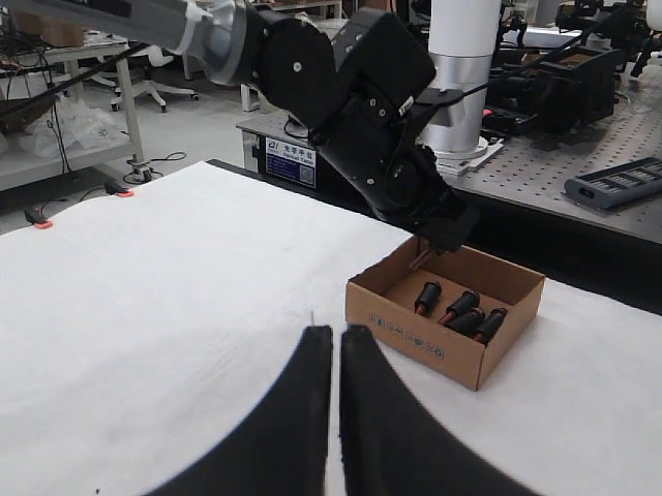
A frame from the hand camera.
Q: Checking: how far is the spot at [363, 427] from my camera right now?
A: 7.9cm.
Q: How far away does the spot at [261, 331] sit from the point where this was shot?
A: 51.8cm.
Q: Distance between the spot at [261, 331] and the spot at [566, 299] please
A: 34.3cm.
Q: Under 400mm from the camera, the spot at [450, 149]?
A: No.
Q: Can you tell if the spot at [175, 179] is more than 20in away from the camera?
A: Yes.
